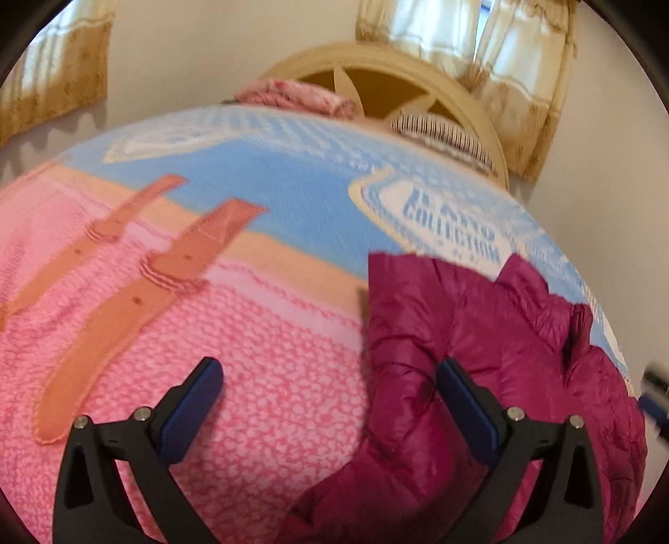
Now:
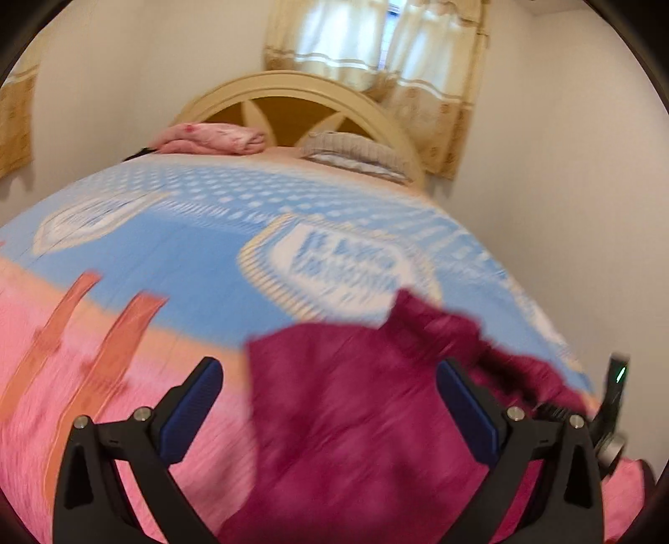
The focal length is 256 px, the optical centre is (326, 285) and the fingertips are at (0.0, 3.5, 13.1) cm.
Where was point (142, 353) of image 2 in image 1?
[233, 252]
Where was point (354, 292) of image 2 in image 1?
[463, 251]
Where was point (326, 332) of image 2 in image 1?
[452, 271]
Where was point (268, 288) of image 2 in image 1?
[382, 223]
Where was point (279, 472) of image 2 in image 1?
[413, 411]
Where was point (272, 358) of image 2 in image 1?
[402, 278]
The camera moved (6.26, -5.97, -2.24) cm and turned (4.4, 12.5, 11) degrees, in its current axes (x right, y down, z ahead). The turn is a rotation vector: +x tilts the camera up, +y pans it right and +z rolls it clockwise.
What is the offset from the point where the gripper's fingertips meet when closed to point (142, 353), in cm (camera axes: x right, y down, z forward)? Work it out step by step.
Match in image 1: (233, 252)
Lens distortion: too large to triangulate
Depth by eye ≈ 19.8 cm
Right of the camera ≈ -18.2 cm
Down from the camera ≈ 6.7 cm
From the fingertips = (right, down, depth) - fingertips = (-18.2, 6.7, 19.8) - (0.0, 3.5, 13.1) = (-18.2, 3.2, 6.7) cm
Between the fingers? no
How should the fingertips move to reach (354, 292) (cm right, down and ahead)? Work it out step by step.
Match in image 1: (463, 251)
Lens distortion: too large to triangulate
Depth by eye ≈ 36.7 cm
Right of the camera = (x - centre x) * depth / focal length = (354 - 326) * 36.7 / 256 = 4.0 cm
Down from the camera = (y - centre y) * depth / focal length = (292 - 285) * 36.7 / 256 = 1.0 cm
From the fingertips = (right, down, depth) - fingertips = (4.0, 1.0, 36.7) - (0.0, 3.5, 13.1) = (4.0, -2.5, 23.6) cm
Between the fingers? no
